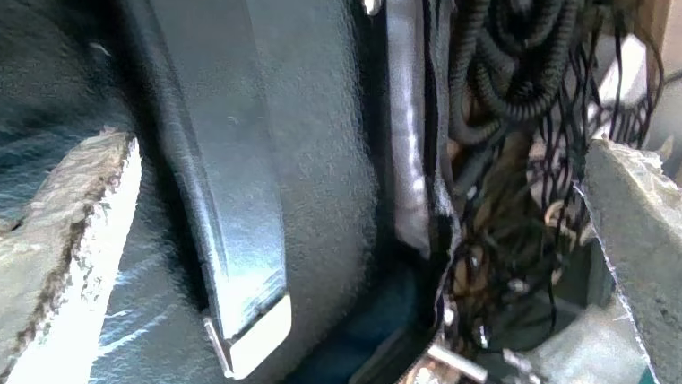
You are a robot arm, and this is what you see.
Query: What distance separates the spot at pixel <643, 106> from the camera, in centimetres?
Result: 75.6 centimetres.
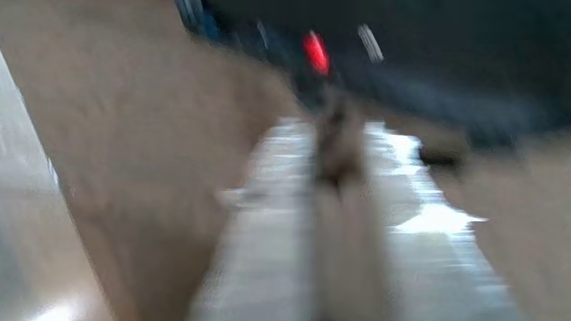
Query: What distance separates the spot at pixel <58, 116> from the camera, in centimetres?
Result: 67.0 centimetres.
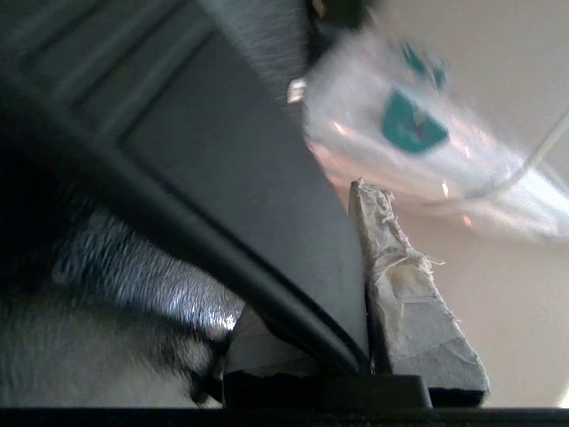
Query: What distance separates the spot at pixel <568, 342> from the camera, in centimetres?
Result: 53.3 centimetres.
